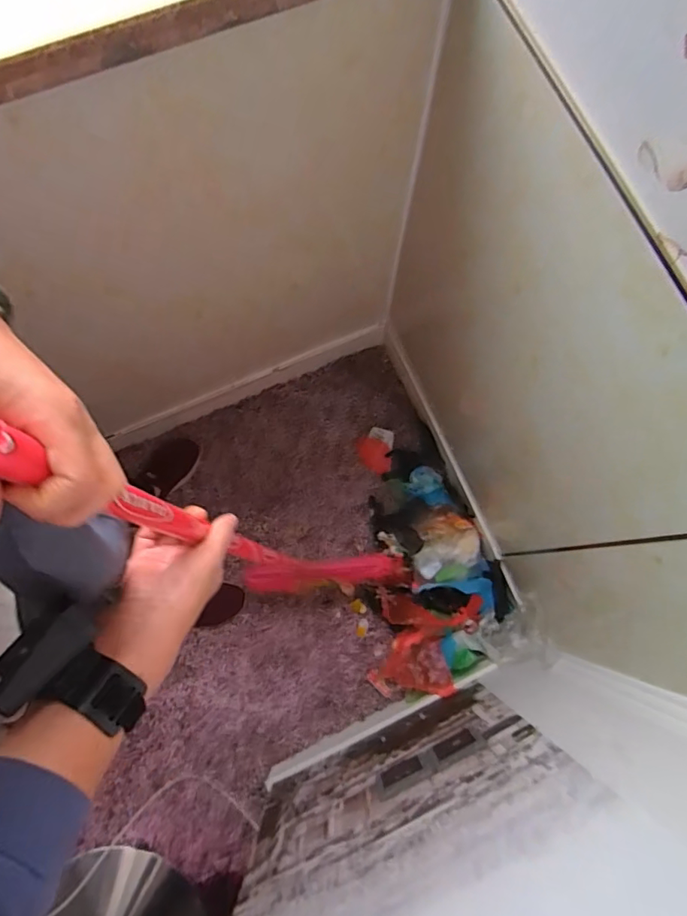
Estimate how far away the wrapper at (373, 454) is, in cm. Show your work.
Opposite edges: (377, 426), (377, 475)
Physical span ≈ 11.7 cm
Span in pixels = 475 - 426 = 49 px
Focal length ≈ 520 px
Distance from the camera = focal length × physical span / span in pixels = 520 × 11.7 / 49 = 124.2 cm
